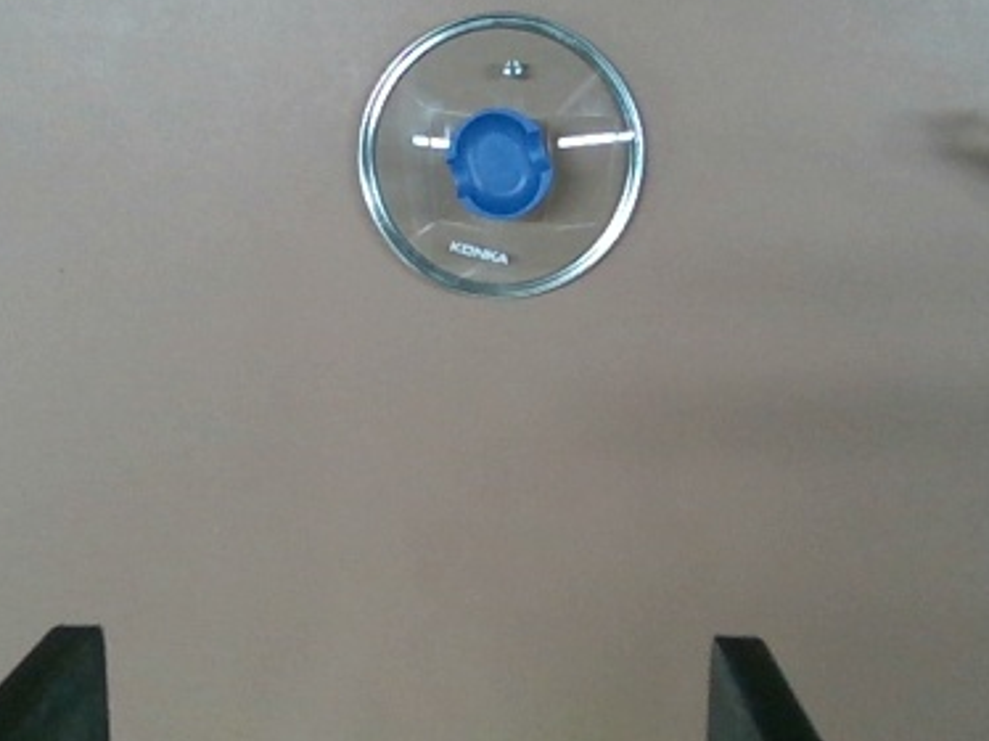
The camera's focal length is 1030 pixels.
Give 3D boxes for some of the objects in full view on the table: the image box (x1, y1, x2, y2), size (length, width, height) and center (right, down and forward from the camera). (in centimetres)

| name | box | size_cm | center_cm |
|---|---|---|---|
| glass pot lid | [360, 13, 645, 296] | [16.9, 16.7, 5.5] | [0.3, -12.3, 59.7] |

